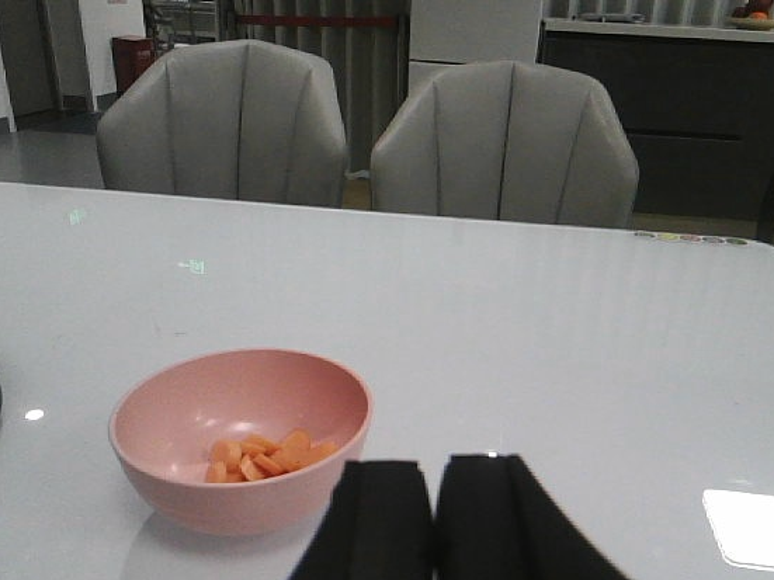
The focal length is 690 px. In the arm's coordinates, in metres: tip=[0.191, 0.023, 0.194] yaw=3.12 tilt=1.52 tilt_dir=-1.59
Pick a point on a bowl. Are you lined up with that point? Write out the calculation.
Bowl: at (240, 436)
Going straight down, the gripper lands at: (435, 510)
Offset right in the image ≈ -0.113 m
Offset up in the image ≈ 0.260 m
Image right, in the arm's axes = (cos(yaw), sin(yaw)) = (cos(3.12), sin(3.12)) = (-1.000, 0.022)
Image up, in the arm's axes = (-sin(yaw), cos(yaw)) = (-0.022, -1.000)
Move = offset right × image right + offset up × image up = -0.113 × (-1.000, 0.022) + 0.260 × (-0.022, -1.000) = (0.107, -0.262) m
Goal = tip + move = (0.191, 0.023) + (0.107, -0.262) = (0.298, -0.239) m
Length of the move = √(0.107² + (-0.262)²) = 0.283 m
Lined up (within 0.02 m)? 0.283 ≥ 0.02, so no
